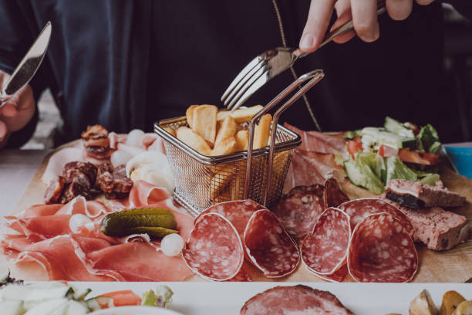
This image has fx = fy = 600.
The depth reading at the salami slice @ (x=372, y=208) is fifty-one centimetres.
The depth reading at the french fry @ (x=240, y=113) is fifty-six centimetres.
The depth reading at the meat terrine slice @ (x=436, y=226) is fifty-one centimetres.
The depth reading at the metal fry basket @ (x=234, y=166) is fifty-two centimetres.
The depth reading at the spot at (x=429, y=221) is fifty-two centimetres.
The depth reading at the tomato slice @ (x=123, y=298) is forty-three centimetres.
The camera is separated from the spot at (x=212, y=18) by sixty-nine centimetres.
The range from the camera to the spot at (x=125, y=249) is fifty centimetres.
